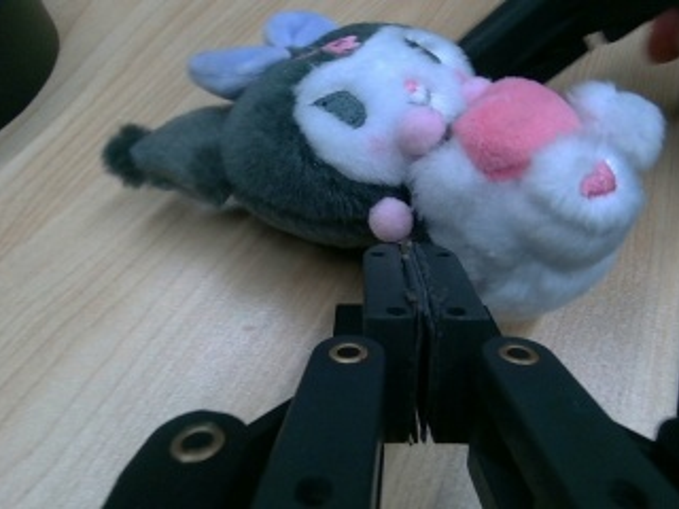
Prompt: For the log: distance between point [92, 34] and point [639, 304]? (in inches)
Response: 9.3

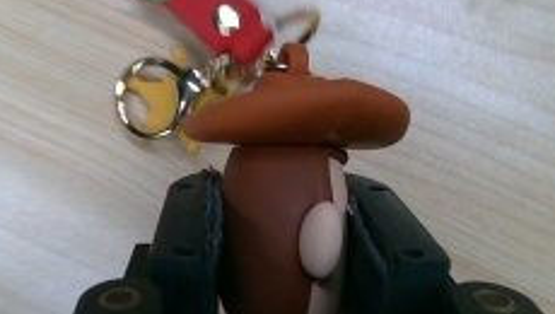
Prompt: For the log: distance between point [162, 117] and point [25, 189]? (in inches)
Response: 1.9

